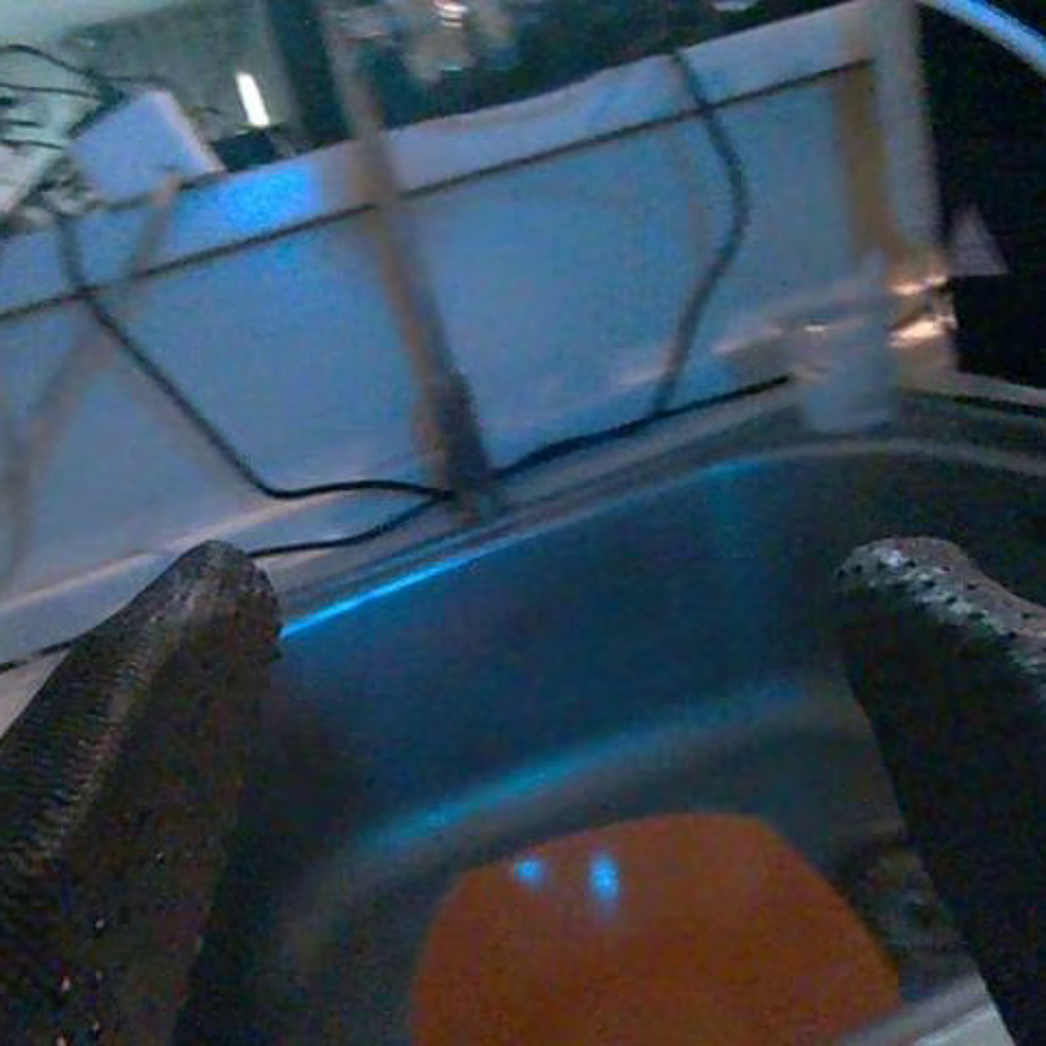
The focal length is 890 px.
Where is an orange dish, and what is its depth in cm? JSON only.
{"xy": [654, 938], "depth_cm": 39.9}
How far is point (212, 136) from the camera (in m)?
0.52
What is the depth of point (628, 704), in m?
0.57
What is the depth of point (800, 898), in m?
0.40
